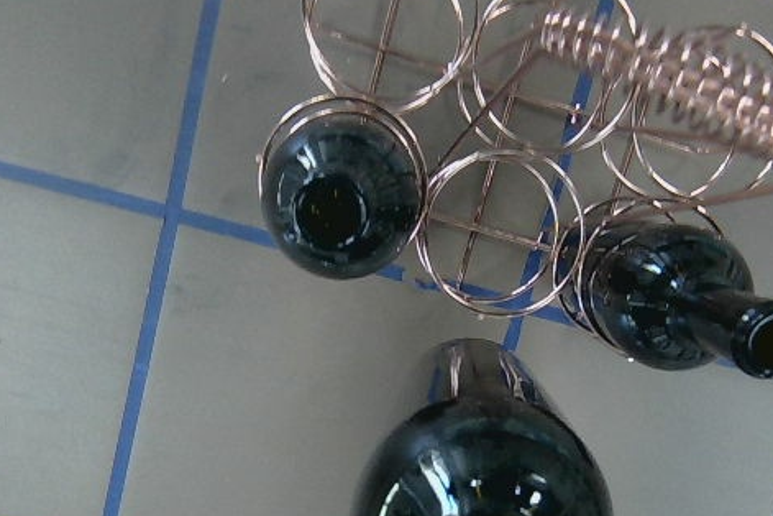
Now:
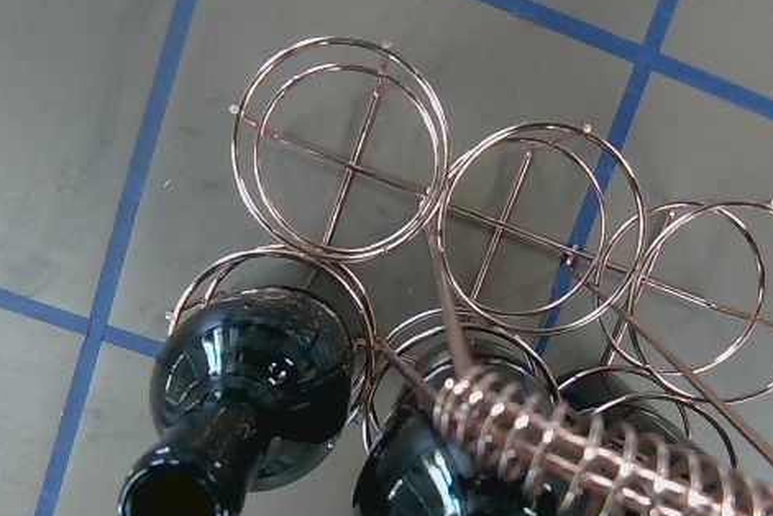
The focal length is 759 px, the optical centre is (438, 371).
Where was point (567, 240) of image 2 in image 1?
[570, 101]
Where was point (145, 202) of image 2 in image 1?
[207, 96]
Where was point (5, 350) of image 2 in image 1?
[94, 238]
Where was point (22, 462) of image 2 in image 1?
[115, 338]
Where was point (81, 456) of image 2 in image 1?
[166, 328]
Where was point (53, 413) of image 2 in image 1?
[139, 291]
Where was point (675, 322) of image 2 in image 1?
[671, 168]
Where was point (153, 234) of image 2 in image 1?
[215, 123]
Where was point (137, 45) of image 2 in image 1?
out of view
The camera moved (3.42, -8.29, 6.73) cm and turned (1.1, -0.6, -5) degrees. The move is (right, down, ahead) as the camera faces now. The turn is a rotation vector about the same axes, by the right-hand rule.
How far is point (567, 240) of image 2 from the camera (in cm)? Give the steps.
Match in image 1: (570, 101)
Lens distortion: small
With the camera's turn undone = (570, 101) rotated by (-1.1, 0.6, 5) degrees = (600, 130)
Disparity in y = 130 - 240 = -110 px
Pixels from centre = 130 - 371 = -241 px
Depth = (focal length × move down - pixels from centre × move ahead) / disparity = (759 × (-8.29) - (-241) × 6.73) / (-110) = (-6292.11 - (-1621.93)) / (-110) = -4670.18 / (-110) = 42.5 cm
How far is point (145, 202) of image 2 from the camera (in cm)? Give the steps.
Match in image 1: (207, 96)
Lens distortion: small
With the camera's turn undone = (207, 96) rotated by (-1.1, 0.6, 5) degrees = (241, 95)
Disparity in y = 95 - 202 = -107 px
Pixels from centre = 95 - 371 = -276 px
Depth = (focal length × move down - pixels from centre × move ahead) / disparity = (759 × (-8.29) - (-276) × 6.73) / (-107) = (-6292.11 - (-1857.48)) / (-107) = -4434.63 / (-107) = 41.4 cm
